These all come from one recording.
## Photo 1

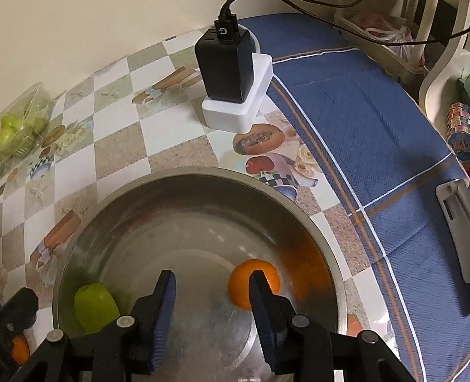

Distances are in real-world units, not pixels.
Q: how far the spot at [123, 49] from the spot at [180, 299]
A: 16.2 inches.
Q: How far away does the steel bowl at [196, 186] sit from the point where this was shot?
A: 7.6 inches.
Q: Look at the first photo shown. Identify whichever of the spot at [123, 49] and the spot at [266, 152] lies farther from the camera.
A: The spot at [123, 49].
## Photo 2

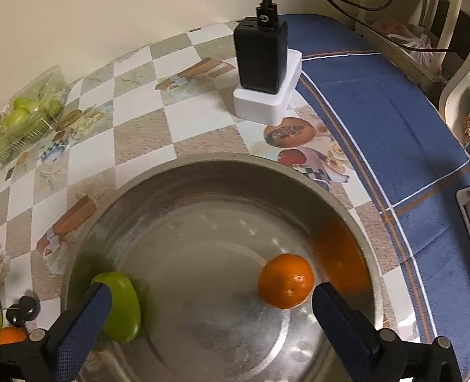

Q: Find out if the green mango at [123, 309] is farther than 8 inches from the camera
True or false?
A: False.
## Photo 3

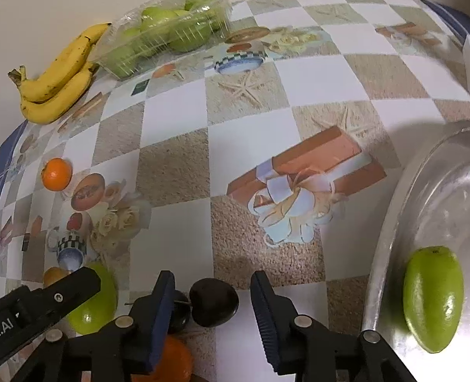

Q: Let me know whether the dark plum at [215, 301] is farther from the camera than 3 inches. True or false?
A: True.
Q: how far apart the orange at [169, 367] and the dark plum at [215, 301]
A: 1.8 inches.
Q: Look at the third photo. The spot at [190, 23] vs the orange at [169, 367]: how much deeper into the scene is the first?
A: 4.6 inches.
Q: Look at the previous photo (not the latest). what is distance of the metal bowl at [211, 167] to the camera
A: 7.2 inches.
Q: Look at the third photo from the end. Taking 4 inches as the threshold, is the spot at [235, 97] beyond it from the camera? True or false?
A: True.
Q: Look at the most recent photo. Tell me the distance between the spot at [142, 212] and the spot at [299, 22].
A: 10.4 inches.
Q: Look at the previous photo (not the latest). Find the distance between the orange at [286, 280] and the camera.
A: 5.4 inches.
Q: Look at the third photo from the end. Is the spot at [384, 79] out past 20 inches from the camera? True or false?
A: False.
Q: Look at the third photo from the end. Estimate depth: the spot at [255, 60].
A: 9.9 inches.
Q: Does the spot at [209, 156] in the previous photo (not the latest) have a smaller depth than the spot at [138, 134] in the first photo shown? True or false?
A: True.
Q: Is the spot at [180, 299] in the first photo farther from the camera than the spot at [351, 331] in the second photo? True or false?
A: True.
